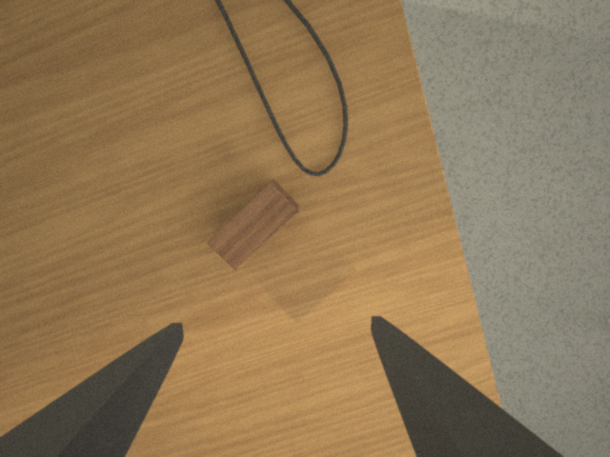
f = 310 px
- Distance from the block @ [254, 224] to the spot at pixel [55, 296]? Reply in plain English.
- The segment joining the spot at pixel [55, 296] and the block @ [254, 224] has a length of 24.1 centimetres.
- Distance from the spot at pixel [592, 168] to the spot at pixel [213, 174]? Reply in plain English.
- The segment joining the spot at pixel [213, 174] and the spot at pixel [592, 168] has a length of 126.7 centimetres.
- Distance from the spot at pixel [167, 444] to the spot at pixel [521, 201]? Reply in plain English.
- The segment joining the spot at pixel [521, 201] and the spot at pixel [167, 444] has a length of 117.2 centimetres.
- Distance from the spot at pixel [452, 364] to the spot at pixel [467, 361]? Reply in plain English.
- The segment joining the spot at pixel [467, 361] and the spot at pixel [452, 364] has a length of 1.7 centimetres.
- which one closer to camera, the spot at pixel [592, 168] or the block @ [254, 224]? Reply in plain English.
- Of the block @ [254, 224] and the spot at pixel [592, 168], the one nearer the lens is the block @ [254, 224].
